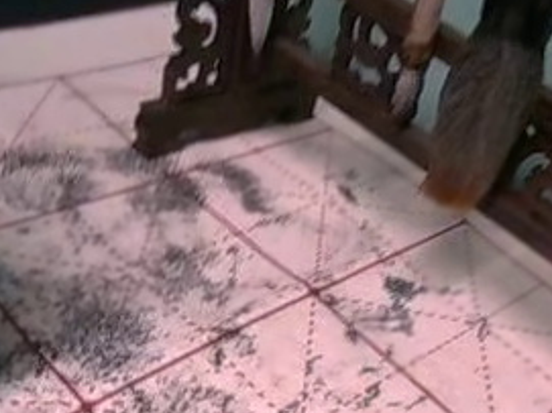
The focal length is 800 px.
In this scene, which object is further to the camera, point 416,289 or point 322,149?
point 322,149

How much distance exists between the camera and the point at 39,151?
39.1cm

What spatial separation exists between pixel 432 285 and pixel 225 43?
0.494 feet

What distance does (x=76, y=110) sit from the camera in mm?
424

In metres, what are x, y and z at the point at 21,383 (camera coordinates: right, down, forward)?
(-0.083, 0.060, 0.280)

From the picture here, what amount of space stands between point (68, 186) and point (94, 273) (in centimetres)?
6.0

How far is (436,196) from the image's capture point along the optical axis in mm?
296

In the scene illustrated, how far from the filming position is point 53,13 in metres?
0.505

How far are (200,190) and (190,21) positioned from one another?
2.97 inches

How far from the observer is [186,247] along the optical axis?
1.144 ft

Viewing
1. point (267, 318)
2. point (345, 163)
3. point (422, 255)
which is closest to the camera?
point (267, 318)

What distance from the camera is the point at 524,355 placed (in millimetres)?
318

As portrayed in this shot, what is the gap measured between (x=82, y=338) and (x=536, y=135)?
7.07 inches

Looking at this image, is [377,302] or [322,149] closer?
[377,302]

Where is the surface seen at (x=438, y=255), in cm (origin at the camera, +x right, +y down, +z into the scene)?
(7.5, 2.3, 36.5)

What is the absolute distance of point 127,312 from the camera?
313 mm

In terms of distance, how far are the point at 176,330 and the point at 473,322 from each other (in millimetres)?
122

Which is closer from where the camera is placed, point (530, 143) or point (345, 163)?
point (530, 143)

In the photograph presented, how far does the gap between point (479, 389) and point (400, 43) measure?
0.141m

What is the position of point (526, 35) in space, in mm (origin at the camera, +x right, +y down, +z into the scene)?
(81, -56, 255)

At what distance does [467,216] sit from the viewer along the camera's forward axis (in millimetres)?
393

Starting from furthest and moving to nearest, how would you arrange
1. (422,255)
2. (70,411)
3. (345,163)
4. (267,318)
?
(345,163) → (422,255) → (267,318) → (70,411)

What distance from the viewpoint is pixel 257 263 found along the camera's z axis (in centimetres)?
34.5
